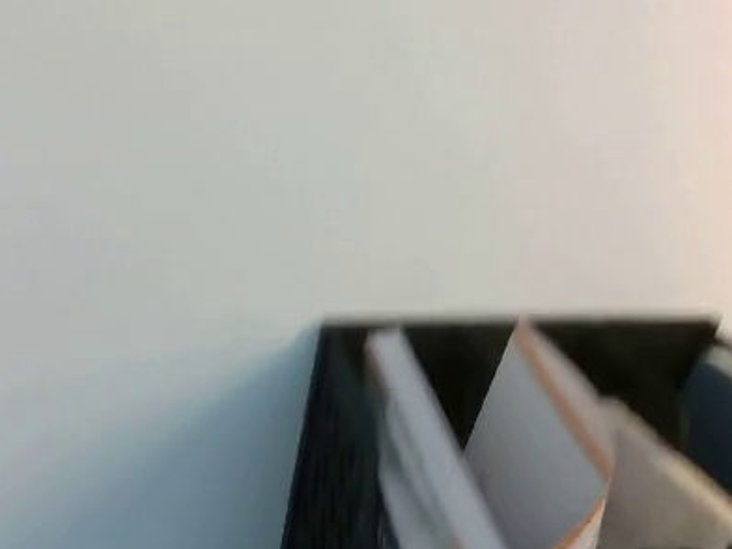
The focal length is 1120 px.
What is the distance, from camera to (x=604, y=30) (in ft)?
2.021

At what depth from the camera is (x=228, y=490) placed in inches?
24.08

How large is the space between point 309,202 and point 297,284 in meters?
0.045

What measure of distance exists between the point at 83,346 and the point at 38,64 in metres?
0.137

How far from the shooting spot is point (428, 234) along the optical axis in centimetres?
61.1

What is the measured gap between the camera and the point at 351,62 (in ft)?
1.805

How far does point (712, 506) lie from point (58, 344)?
334mm

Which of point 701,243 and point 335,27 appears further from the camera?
point 701,243

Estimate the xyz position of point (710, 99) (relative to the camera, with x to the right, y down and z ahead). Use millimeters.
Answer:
(195, -99, 673)

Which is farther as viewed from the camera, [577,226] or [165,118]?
[577,226]

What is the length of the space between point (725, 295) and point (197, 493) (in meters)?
0.369

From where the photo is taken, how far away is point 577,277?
68.0cm

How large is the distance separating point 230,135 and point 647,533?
0.300m

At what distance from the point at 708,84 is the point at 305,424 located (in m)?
0.298

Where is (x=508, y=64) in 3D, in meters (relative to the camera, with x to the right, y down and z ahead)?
(0.072, -0.107, 0.595)

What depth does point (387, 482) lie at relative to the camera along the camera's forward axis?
20.64 inches

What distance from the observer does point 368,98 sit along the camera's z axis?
56.1 cm

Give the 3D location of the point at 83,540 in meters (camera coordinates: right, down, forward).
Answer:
(-0.148, 0.140, 0.576)

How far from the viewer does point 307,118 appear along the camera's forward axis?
549mm

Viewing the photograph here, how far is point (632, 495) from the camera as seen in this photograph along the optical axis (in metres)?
0.613
